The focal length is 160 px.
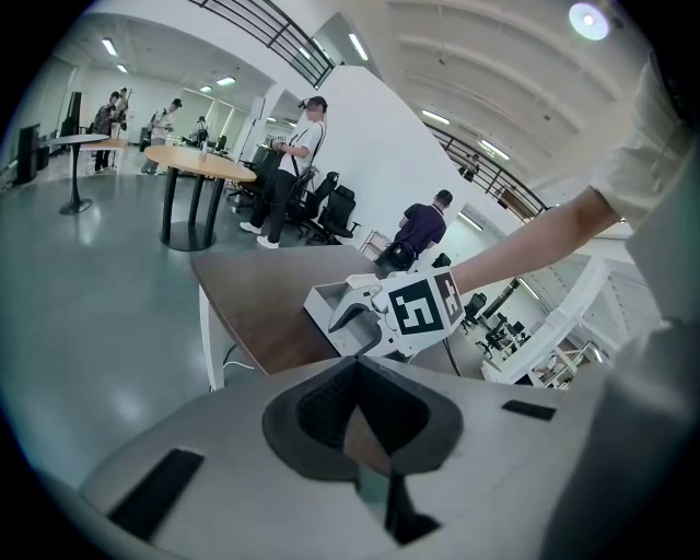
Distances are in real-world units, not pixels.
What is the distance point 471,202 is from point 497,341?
12.254ft

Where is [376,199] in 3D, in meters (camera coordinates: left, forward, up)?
(-0.400, 2.475, 1.250)

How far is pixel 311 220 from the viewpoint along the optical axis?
8.894 ft

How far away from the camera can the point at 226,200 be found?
80.66 inches

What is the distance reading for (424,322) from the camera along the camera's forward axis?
0.155 meters

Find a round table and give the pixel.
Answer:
[202,164]

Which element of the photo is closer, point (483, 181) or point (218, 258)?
point (218, 258)

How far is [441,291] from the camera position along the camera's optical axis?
0.488 feet

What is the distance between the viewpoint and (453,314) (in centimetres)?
15.2

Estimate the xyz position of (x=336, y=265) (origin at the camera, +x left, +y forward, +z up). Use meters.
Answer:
(0.054, 0.574, 0.044)

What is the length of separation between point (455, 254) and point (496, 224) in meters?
1.236

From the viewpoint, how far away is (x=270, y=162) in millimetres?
2033

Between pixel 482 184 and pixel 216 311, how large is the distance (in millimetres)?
4768

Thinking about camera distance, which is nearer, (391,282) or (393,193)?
(391,282)

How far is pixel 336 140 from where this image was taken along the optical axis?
236.6 cm

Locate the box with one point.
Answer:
(324, 301)

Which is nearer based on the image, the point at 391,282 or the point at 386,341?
the point at 391,282

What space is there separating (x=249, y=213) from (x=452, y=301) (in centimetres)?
273.0

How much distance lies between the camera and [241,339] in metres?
0.212
